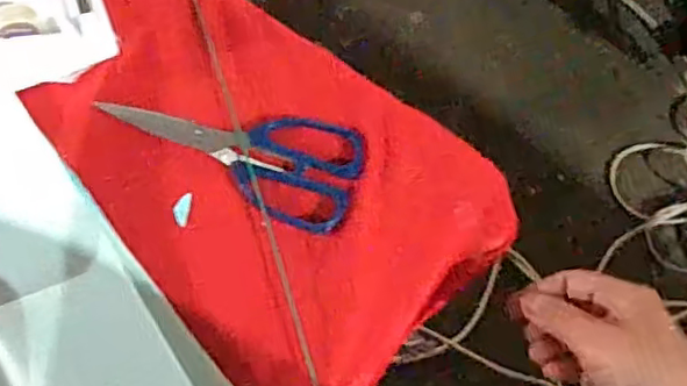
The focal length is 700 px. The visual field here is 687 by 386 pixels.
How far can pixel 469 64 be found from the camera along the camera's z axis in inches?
45.82

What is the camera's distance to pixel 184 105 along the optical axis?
0.466 metres

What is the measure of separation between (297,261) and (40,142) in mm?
180

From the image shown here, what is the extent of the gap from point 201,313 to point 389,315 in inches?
4.49

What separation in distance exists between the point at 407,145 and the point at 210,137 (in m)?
0.131

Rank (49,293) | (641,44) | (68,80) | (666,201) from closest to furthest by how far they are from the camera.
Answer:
(49,293) → (68,80) → (666,201) → (641,44)

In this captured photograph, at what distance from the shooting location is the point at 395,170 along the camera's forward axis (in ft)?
1.502

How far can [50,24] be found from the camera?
0.438 meters

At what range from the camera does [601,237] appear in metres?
1.067

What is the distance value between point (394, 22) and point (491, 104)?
0.227m

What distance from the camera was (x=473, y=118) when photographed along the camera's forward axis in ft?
3.874

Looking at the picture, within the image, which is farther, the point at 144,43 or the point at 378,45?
the point at 378,45

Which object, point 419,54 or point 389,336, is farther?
point 419,54

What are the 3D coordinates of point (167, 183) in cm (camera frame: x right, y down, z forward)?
(-11.5, -0.6, 45.1)

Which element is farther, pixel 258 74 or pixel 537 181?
pixel 537 181

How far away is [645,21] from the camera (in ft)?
3.884

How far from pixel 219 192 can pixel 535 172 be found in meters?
0.765

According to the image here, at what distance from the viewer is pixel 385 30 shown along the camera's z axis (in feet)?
4.097

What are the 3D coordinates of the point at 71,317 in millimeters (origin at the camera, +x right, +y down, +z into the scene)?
(-161, 74, 401)

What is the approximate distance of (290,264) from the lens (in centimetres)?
43.3

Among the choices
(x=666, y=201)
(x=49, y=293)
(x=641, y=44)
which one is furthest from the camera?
(x=641, y=44)

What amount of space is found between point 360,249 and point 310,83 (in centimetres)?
12.1

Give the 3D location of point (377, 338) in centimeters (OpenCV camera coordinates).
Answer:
(1.9, 8.7, 42.8)
